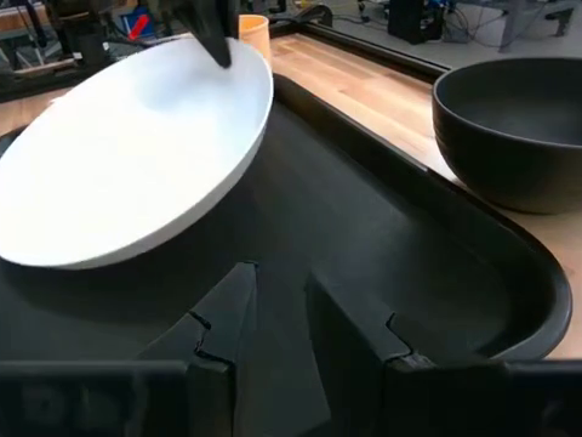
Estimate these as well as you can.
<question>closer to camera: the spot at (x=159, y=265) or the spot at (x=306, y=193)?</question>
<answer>the spot at (x=159, y=265)</answer>
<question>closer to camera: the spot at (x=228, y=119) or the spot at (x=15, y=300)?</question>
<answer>the spot at (x=15, y=300)</answer>
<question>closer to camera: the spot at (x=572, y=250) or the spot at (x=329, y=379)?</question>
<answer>the spot at (x=329, y=379)</answer>
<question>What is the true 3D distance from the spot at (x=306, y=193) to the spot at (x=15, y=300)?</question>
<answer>8.7 inches</answer>
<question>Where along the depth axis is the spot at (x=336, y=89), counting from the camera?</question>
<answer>19.5 inches</answer>
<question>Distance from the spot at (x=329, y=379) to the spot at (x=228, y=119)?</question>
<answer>10.5 inches</answer>
